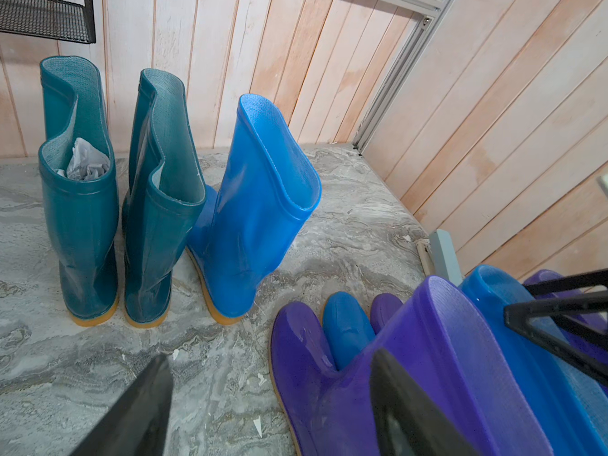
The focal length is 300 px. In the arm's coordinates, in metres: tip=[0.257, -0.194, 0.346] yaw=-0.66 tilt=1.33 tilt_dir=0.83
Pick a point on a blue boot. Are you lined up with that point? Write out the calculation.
Blue boot: pixel (257, 204)
Going straight down, the gripper lands: below the picture
Error right in the picture ≈ 0.020 m
Error up in the picture ≈ 0.180 m
Picture right, in the arm's axes = (cos(yaw), sin(yaw)) = (cos(-0.66), sin(-0.66)) = (0.790, -0.613)
Picture up, in the arm's axes = (-sin(yaw), cos(yaw)) = (0.613, 0.790)
Move = error right * picture right + error up * picture up = 0.020 * (0.790, -0.613) + 0.180 * (0.613, 0.790) = (0.126, 0.130) m
Target = tip + move = (0.257, -0.194) + (0.126, 0.130) = (0.383, -0.064) m
Distance to move = sqrt(0.126^2 + 0.130^2) = 0.181 m
Lined up (within 0.02 m)? 0.181 >= 0.02, so no
